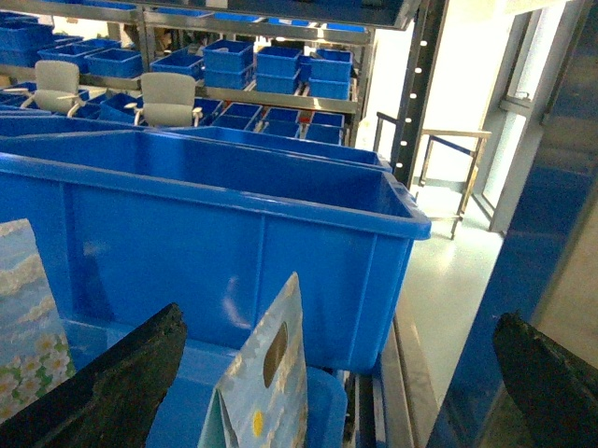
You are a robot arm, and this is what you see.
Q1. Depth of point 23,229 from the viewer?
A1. around 284mm

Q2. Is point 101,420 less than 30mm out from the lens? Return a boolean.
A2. false

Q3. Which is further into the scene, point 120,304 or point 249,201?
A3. point 120,304

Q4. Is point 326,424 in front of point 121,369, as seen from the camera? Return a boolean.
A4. false

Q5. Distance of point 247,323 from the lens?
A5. around 363mm

